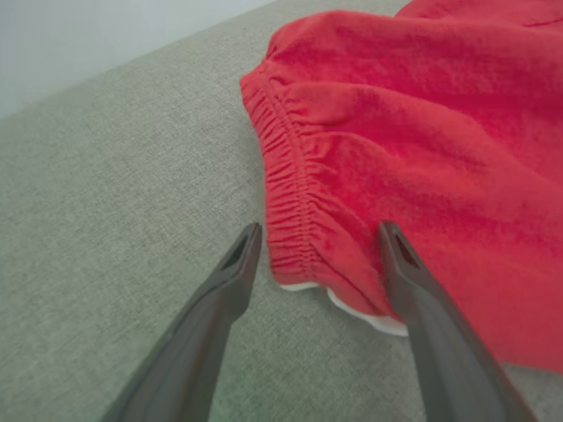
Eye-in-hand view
- direct distance point (533, 241)–point (240, 60) (inches): 8
- point (305, 199) depth (from camera) (inches): 5
- point (390, 384) camera range (inches): 4
- lens-to-point (53, 118) distance (inches): 7
- point (305, 199) → point (31, 296) length (inches): 4
